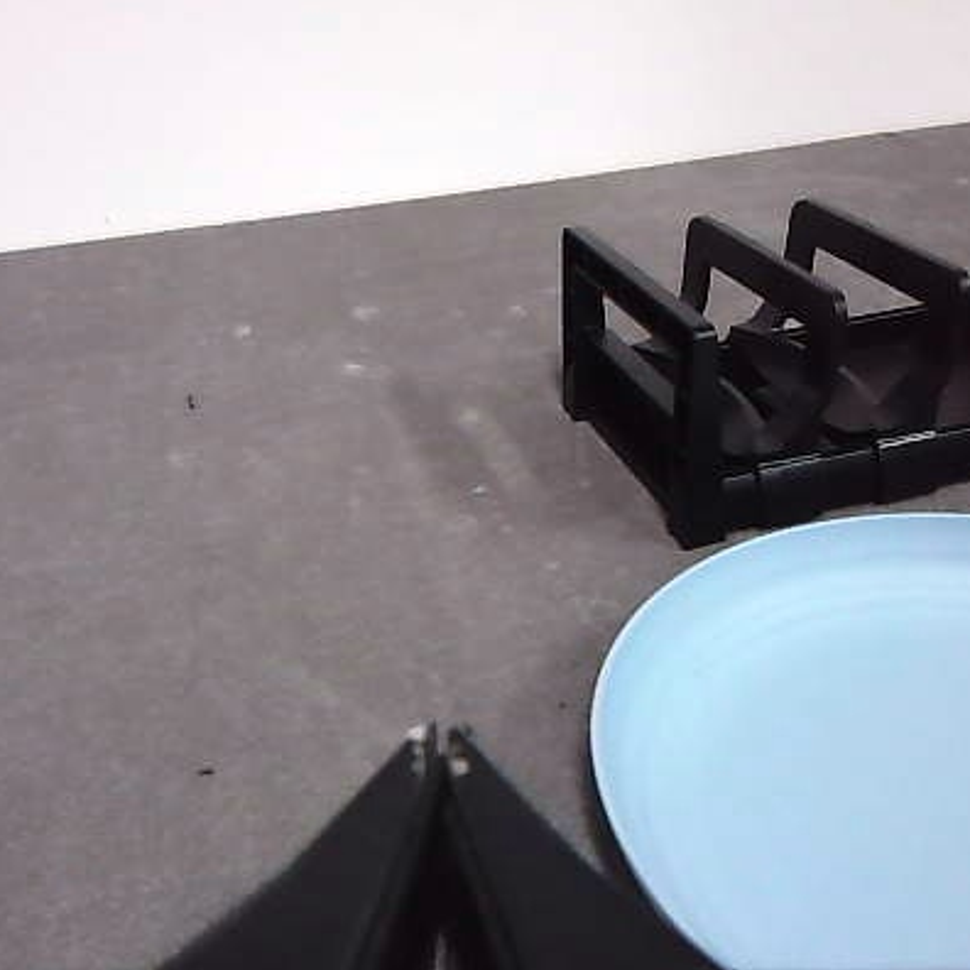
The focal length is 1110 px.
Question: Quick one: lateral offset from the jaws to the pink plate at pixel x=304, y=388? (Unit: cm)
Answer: I can't answer that: there isn't a pink plate in the photo.

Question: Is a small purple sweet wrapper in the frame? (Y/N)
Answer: N

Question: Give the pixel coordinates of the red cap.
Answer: I can't find the red cap in this picture.

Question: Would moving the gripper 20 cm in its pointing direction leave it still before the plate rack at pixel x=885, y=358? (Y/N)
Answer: Y

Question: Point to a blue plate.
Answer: x=922, y=775

